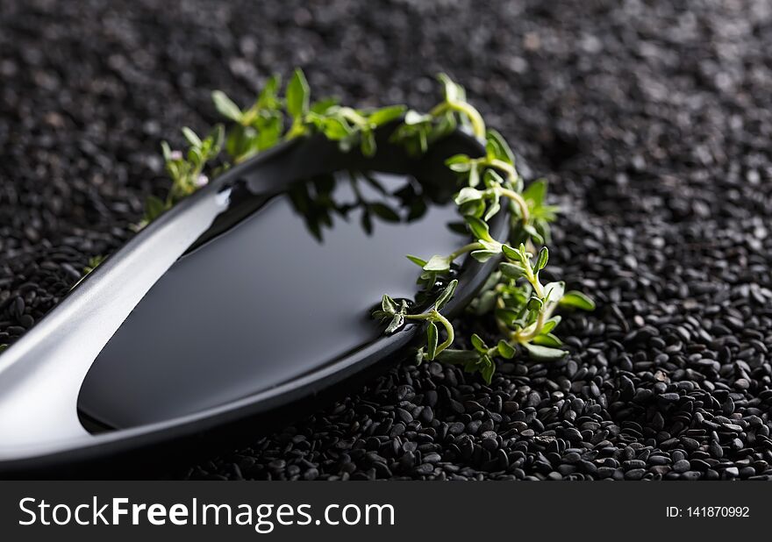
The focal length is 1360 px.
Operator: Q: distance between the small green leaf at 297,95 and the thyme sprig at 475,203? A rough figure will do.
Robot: About 37 mm.
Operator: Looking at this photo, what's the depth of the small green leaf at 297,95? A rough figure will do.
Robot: The camera is 207 mm from the small green leaf at 297,95.
